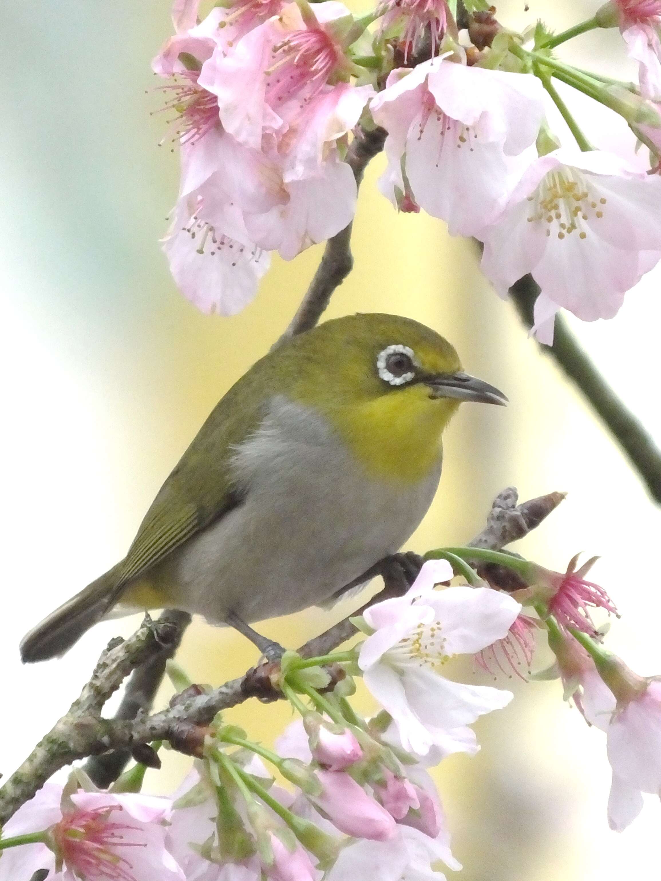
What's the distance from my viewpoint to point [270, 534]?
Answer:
281 mm
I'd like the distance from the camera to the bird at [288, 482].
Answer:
282 mm
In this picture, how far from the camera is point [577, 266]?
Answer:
196 mm
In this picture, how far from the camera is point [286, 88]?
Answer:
188 mm
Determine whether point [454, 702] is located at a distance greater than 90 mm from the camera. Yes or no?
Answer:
yes
